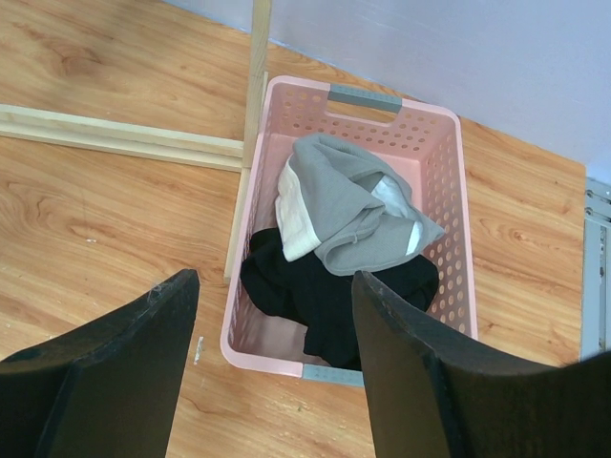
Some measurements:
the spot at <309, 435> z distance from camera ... 36.7 centimeters
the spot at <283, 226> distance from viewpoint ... 38.9 centimeters
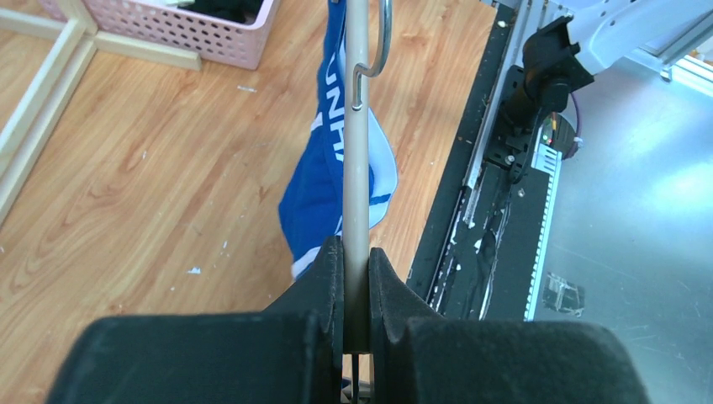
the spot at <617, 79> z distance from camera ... 64.1 centimeters
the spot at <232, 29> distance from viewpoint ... 43.7 centimeters
